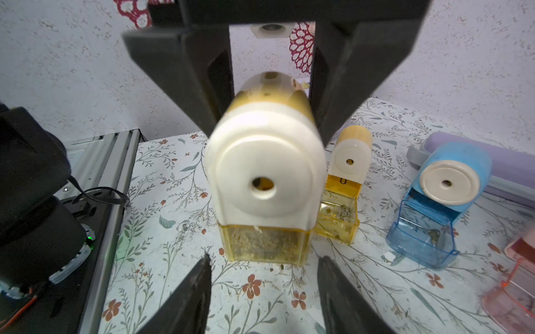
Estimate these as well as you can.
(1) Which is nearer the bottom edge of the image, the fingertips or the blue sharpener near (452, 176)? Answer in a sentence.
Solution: The fingertips are closer to the bottom edge than the blue sharpener near (452, 176).
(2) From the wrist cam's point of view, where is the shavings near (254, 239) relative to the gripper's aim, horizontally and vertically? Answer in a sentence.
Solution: In its own frame, the gripper should go toward the shavings near (254, 239) by 6 millimeters to the left and 16 millimeters up.
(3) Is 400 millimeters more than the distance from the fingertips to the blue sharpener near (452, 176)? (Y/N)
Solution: Y
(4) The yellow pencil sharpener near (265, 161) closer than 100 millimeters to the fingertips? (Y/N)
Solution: Y
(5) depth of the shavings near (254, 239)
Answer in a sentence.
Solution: The shavings near (254, 239) sit 91 millimeters from the camera.
